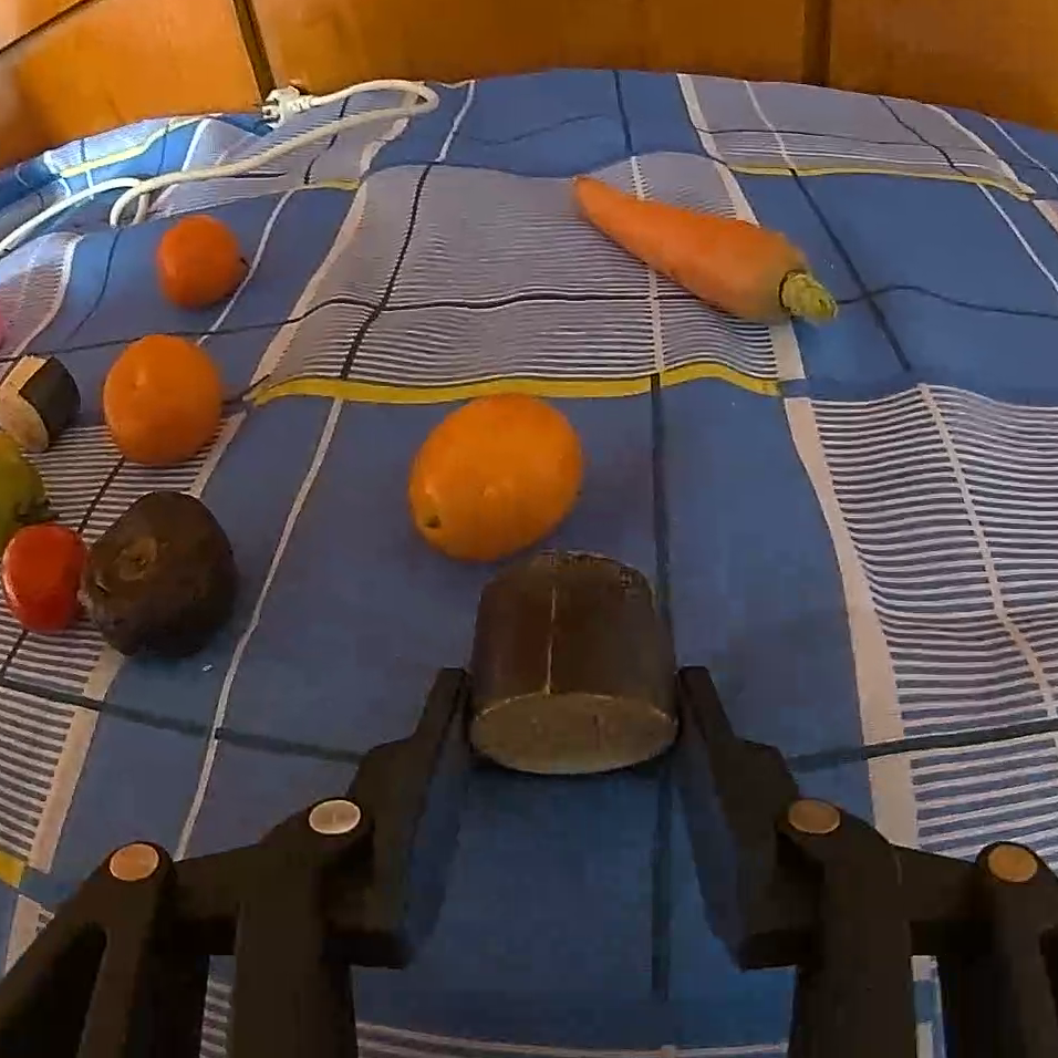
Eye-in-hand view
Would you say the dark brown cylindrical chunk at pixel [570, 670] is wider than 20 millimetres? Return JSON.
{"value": true}
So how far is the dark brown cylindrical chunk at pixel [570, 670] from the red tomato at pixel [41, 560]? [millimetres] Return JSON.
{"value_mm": 142}
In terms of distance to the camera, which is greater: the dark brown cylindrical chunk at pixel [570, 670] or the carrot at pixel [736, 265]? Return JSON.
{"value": "carrot"}
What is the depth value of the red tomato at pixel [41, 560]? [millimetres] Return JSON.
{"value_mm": 136}
